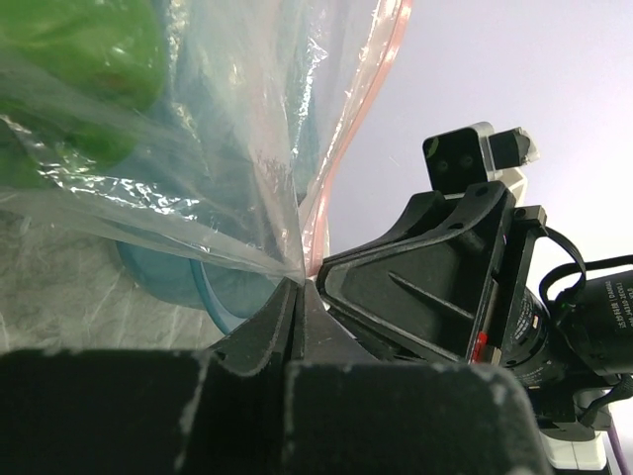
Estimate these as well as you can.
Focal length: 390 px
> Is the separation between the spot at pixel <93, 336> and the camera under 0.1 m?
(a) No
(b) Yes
a
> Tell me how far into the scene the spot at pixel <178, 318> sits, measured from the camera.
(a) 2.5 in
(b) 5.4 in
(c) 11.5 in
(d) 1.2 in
c
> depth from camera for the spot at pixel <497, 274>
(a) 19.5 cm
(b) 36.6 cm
a
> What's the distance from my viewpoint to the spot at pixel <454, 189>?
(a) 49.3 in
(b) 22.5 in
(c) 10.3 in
c
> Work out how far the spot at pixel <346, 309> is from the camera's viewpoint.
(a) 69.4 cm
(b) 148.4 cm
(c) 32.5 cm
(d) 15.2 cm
d
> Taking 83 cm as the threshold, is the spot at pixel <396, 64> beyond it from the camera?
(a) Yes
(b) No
b
